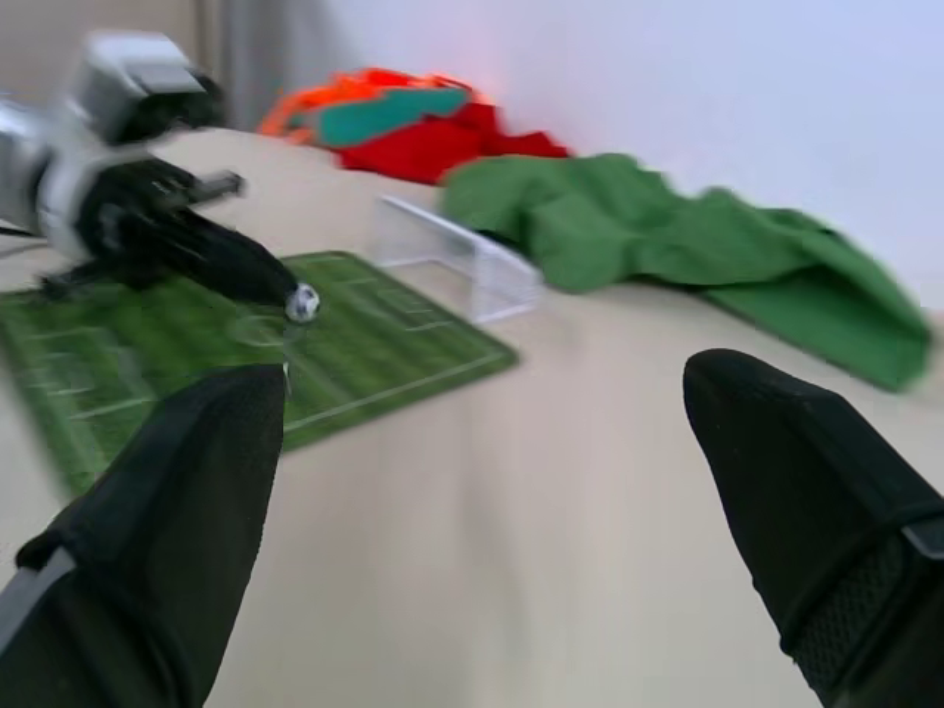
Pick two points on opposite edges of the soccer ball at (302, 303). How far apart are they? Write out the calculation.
Actual span: about 2.0 cm
Edge pixels: (295, 320), (311, 287)
Span in the image = sqrt((311 - 295)^2 + (320 - 287)^2) = 37 px
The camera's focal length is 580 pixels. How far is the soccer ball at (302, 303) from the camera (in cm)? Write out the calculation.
Depth = focal length * actual span / span in the image = 580 * 2.0 / 37 = 31.4 cm
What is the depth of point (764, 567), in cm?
7.8
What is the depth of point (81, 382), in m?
0.259
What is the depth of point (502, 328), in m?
0.389
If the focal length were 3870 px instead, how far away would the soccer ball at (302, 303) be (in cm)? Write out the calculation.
Depth = focal length * actual span / span in the image = 3870 * 2.0 / 37 = 209.2 cm
